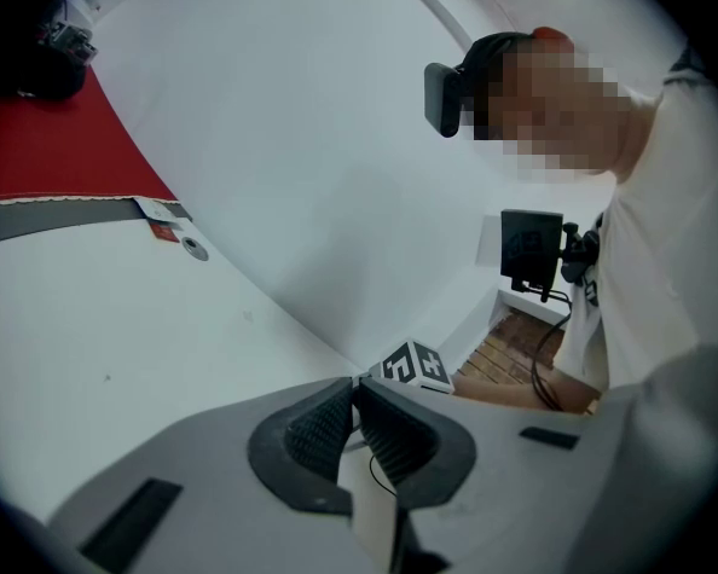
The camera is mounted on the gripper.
> Judging from the image, how far is the surface at <319, 224> from the surface at <422, 241>? Measure in inches. Use a full sentence.
The estimated distance from the surface at <422, 241> to the surface at <319, 224> is 15 inches.
> Which is the closer of the two, the surface at <276, 273> or the surface at <422, 241>? Use a full sentence.
From the camera's viewpoint, the closer of the surface at <276, 273> and the surface at <422, 241> is the surface at <276, 273>.
> Let me know whether the surface at <319, 224> is farther from the camera than 40 inches. Write 1 for yes and 0 for no.
0
> How much farther from the camera is the surface at <336, 337> than the surface at <245, 149>? Measure in inches. Use a full sentence.
The depth gap between the surface at <245, 149> and the farther surface at <336, 337> is 11 inches.
> What's the camera depth reading for the surface at <496, 381>? Measure in inches. Use a full sentence.
The estimated depth of the surface at <496, 381> from the camera is 23 inches.
> what's the real distance the surface at <282, 228> to the surface at <276, 273>
Measure in inches. Use a full sentence.
Taking depth into account, the surface at <282, 228> and the surface at <276, 273> are 5 inches apart.
> Find the distance between the surface at <282, 228> and the camera. Measure in inches. Use a full sentence.
In this image, the depth of the surface at <282, 228> is roughly 19 inches.
> Estimate, in the real 3D scene, the distance from the surface at <336, 337> to the surface at <245, 149>. Measure in inches. Use a full sentence.
The actual distance between the surface at <336, 337> and the surface at <245, 149> is close to 26 inches.
